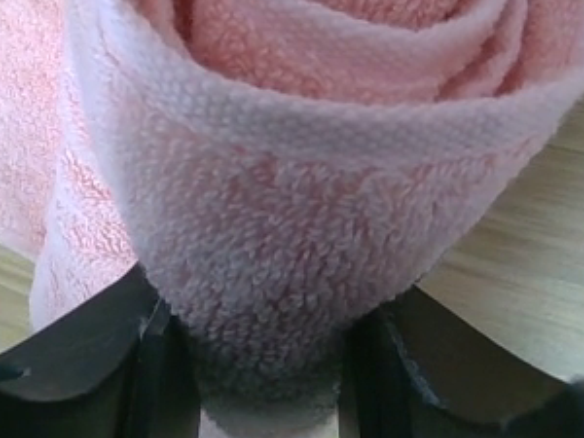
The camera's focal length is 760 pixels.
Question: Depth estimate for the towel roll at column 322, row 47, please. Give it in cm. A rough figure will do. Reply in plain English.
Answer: That's 8 centimeters.

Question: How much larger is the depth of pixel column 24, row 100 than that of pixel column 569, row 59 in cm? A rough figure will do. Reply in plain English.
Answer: It's 12 centimeters farther away.

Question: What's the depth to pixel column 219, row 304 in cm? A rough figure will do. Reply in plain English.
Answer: Looks like 10 centimeters.

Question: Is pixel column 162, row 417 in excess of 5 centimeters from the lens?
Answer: yep

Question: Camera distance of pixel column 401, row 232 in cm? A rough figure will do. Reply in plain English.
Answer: 9 centimeters.

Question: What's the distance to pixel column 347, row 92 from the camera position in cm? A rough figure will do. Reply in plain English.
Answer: 9 centimeters from the camera.

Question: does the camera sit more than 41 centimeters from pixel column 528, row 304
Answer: nope

